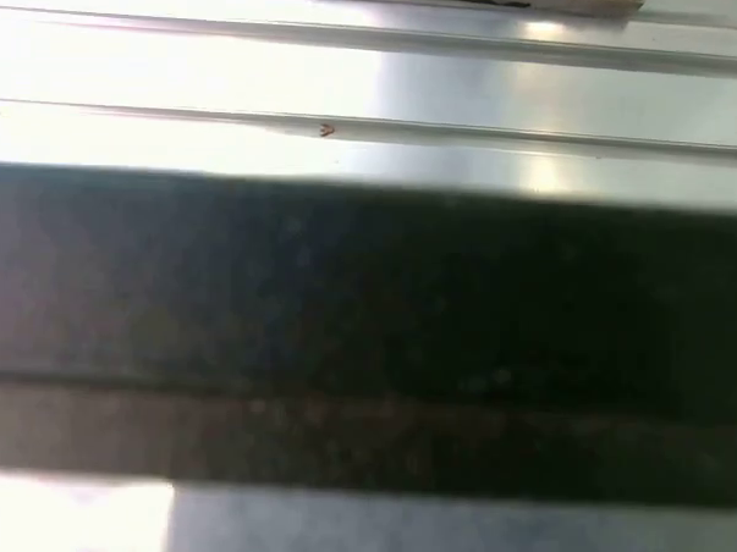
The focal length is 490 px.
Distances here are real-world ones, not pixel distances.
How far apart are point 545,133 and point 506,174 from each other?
0.025m

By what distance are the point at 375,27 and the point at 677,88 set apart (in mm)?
130

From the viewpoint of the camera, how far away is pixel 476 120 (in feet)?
0.658

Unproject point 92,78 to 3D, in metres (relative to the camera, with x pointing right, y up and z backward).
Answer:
(-0.114, 0.081, -0.196)

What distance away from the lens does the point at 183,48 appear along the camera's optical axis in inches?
7.82

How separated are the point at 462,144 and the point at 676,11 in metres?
0.111

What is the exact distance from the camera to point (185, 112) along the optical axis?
0.196 meters

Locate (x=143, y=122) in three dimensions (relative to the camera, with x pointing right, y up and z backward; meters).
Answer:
(-0.092, 0.063, -0.195)

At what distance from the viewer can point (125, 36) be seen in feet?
0.650

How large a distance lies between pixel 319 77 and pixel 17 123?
4.89 inches

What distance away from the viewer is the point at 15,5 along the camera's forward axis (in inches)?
7.76

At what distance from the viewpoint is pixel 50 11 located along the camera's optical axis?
198 millimetres

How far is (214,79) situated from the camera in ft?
0.650

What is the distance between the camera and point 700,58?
206 millimetres

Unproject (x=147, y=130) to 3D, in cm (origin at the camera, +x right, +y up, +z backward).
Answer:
(-9.0, 6.0, -19.5)

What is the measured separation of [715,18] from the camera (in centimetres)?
20.9

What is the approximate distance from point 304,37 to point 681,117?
0.527 feet

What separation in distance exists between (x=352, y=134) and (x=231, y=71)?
57 millimetres
